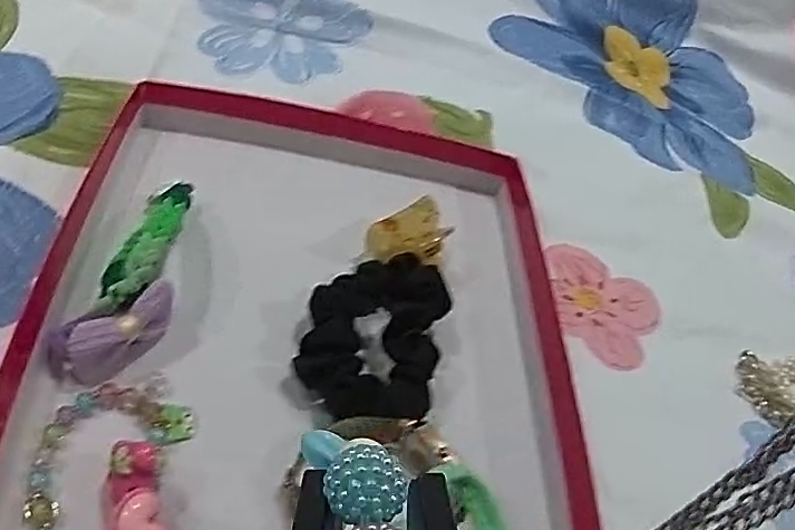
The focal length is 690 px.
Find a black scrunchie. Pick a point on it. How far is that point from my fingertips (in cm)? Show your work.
Where the fingertips would meet: pixel (370, 499), depth ≈ 13.1 cm
Black scrunchie: pixel (405, 287), depth ≈ 28.6 cm
Ahead = object depth - fingertip depth = 28.6 - 13.1 = 15.5 cm
Right of the fingertips ≈ 1.4 cm
Down from the fingertips ≈ -4.8 cm
Distance = sqrt(ahead^2 + right^2 + down^2) = sqrt(15.5^2 + 1.4^2 + (-4.8)^2) = 16.3 cm
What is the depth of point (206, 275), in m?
0.30
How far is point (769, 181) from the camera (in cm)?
53.6
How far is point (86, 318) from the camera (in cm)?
24.7
